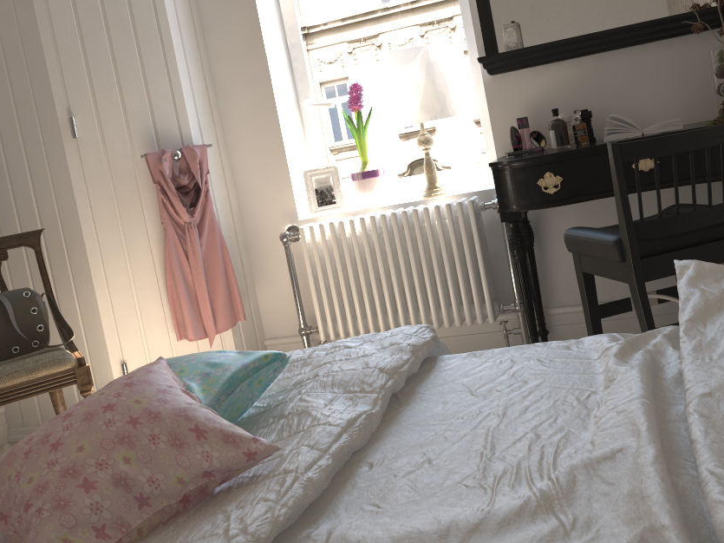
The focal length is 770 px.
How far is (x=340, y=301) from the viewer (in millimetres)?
3414

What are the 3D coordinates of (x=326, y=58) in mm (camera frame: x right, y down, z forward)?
(-171, -1017, 3584)

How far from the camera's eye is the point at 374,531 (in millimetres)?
1015

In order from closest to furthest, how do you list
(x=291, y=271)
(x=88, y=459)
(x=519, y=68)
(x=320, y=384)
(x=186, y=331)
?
1. (x=88, y=459)
2. (x=320, y=384)
3. (x=519, y=68)
4. (x=186, y=331)
5. (x=291, y=271)

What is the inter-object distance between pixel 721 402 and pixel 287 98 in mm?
2827

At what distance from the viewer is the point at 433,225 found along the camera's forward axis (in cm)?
321

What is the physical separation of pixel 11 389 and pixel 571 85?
233 centimetres

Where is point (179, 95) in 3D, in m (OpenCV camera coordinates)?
(-0.79, -0.76, 3.26)

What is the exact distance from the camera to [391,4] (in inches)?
135

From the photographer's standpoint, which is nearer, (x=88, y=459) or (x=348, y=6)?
(x=88, y=459)

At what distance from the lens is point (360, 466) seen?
124 cm

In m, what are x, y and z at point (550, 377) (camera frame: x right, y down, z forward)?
(0.35, 0.20, 1.46)

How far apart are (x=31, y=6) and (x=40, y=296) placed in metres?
1.17

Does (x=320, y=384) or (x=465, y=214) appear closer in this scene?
(x=320, y=384)

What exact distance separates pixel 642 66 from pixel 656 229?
1.10 meters

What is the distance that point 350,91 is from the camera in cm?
340

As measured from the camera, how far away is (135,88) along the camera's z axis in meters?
3.18

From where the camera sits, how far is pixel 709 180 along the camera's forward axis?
2100 mm

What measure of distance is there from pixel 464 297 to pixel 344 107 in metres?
1.11

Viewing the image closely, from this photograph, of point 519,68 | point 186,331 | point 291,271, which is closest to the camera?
point 519,68

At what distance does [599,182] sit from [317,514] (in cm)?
195

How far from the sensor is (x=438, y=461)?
1200mm
